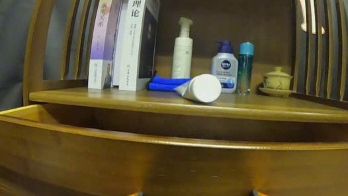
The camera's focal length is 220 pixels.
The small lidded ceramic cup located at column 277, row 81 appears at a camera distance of 483 millimeters.
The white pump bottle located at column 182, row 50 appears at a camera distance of 490 millimeters.
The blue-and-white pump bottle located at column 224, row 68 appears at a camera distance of 481 millimeters.
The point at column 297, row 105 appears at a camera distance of 326 millimeters.
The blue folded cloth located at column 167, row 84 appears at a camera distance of 437 millimeters.
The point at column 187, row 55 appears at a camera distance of 494 millimeters.
